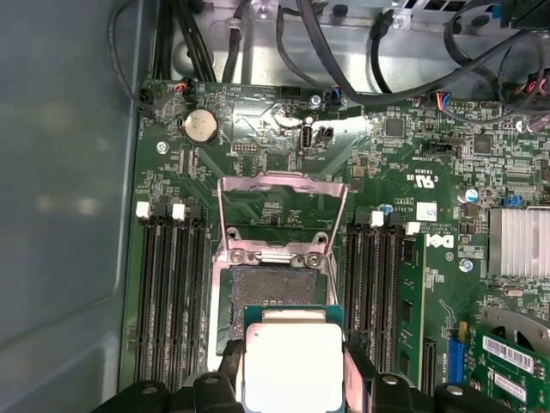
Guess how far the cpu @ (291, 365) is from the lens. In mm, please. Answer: It's about 146 millimeters away.
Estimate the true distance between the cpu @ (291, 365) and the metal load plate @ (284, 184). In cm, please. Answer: Roughly 10.3 centimeters in a straight line.
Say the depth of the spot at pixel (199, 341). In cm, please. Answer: Close to 20.7 centimeters.
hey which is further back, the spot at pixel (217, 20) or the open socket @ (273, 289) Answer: The spot at pixel (217, 20), I'd say.
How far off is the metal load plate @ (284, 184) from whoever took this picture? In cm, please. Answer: Maybe 20.8 centimeters.
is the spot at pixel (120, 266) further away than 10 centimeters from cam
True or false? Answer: true
